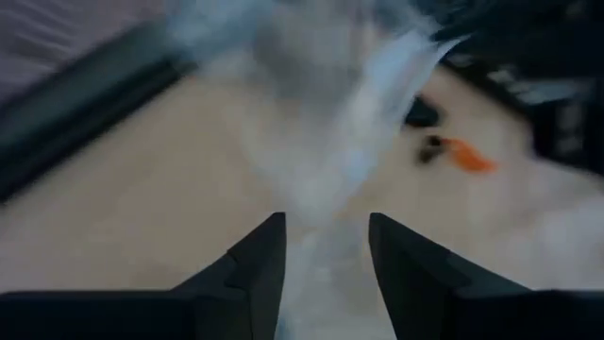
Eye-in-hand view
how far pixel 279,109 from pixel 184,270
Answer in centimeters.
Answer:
19.0cm
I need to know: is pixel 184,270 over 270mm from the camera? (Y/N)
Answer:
N
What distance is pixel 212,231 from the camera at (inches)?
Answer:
8.4in
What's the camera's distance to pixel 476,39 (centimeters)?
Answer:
16.3cm
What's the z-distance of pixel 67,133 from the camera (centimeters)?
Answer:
19.3cm
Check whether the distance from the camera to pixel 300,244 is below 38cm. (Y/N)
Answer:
Y
